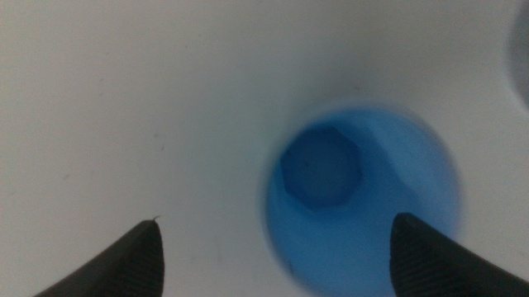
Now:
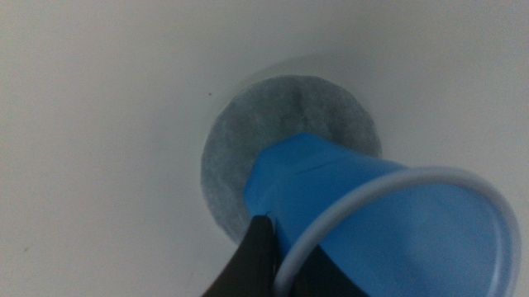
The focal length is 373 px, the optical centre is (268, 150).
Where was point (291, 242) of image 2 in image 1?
on the gripper
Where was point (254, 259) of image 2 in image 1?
on the gripper
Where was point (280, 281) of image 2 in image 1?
on the gripper
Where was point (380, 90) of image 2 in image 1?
out of view
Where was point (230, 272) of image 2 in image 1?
on the gripper
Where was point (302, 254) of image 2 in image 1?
on the gripper
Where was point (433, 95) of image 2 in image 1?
out of view
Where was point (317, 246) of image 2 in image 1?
on the gripper
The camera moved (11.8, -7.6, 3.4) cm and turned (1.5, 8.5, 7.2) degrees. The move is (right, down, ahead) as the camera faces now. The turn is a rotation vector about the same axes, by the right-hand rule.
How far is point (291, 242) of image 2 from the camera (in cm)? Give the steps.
Same point in image 1: it moves with the camera, so can't triangulate
Estimated depth ≈ 9.6 cm
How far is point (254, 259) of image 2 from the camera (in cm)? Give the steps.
Same point in image 1: it moves with the camera, so can't triangulate
Estimated depth ≈ 8.8 cm
